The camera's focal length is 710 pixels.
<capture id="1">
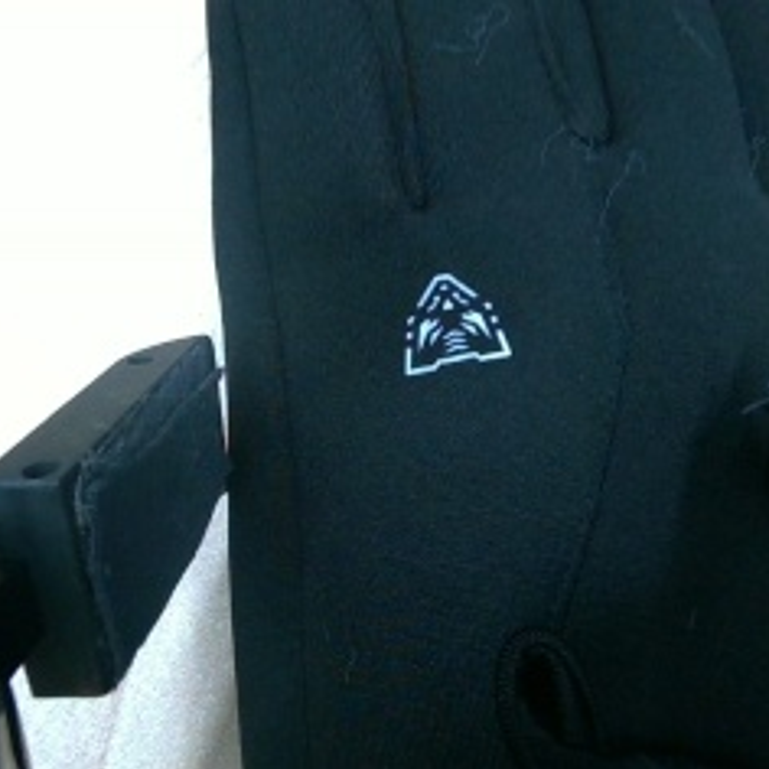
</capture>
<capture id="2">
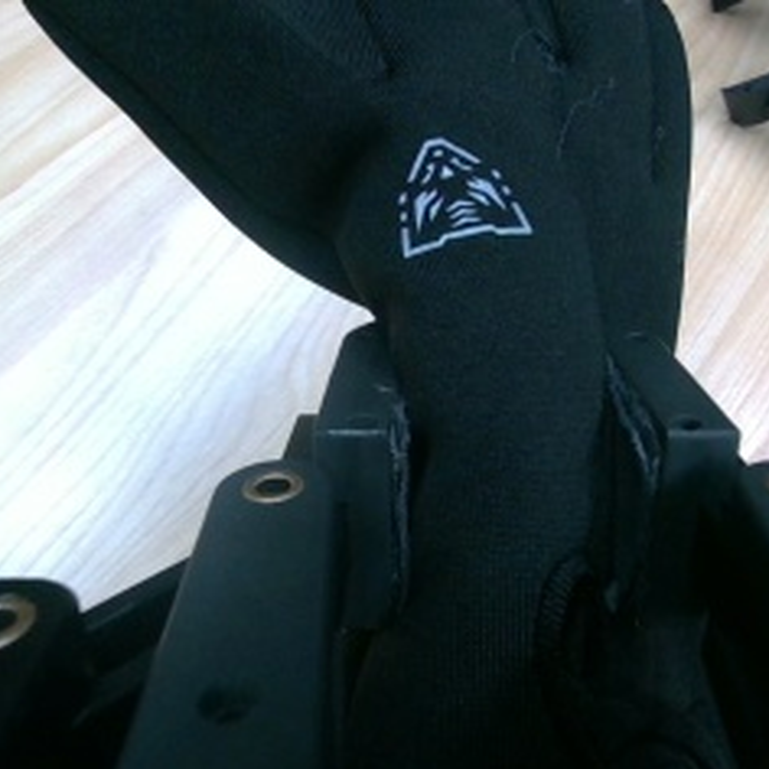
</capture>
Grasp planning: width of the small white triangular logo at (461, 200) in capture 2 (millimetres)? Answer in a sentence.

For the small white triangular logo at (461, 200) in capture 2, the width is 15 mm.

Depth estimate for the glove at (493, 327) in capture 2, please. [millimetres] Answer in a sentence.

The glove at (493, 327) in capture 2 is at a depth of 90 mm.

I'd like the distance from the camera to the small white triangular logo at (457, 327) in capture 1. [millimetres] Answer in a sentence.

The distance from the camera to the small white triangular logo at (457, 327) in capture 1 is 108 mm.

